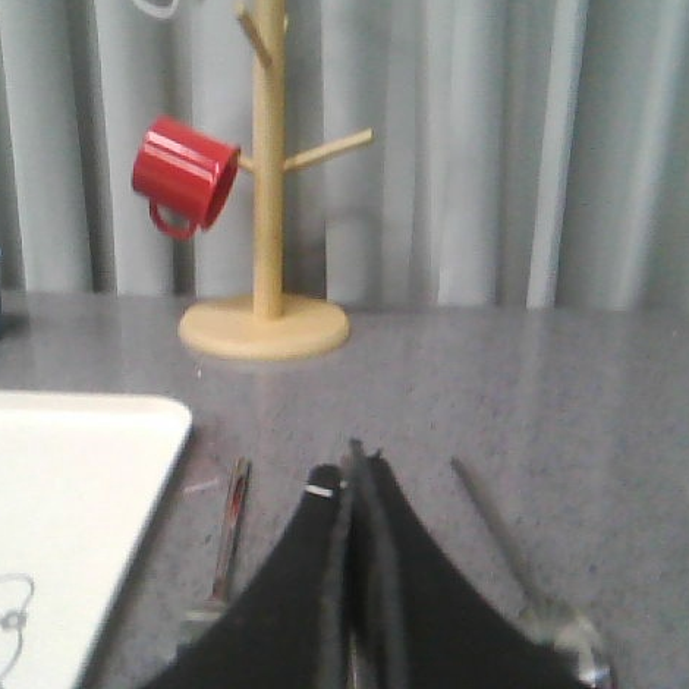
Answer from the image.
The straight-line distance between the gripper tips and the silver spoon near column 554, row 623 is 22.7 centimeters.
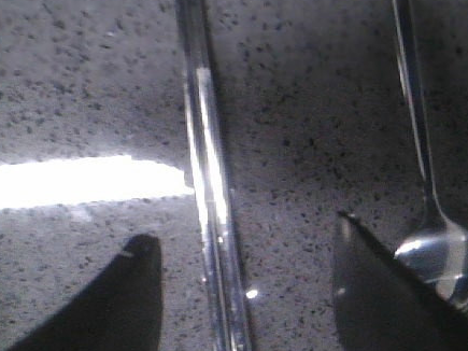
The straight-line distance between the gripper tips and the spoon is 10.9 centimeters.
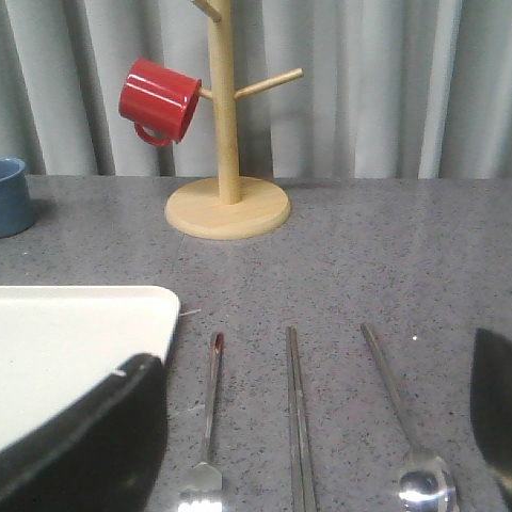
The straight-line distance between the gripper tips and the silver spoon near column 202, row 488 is 25.2 centimeters.
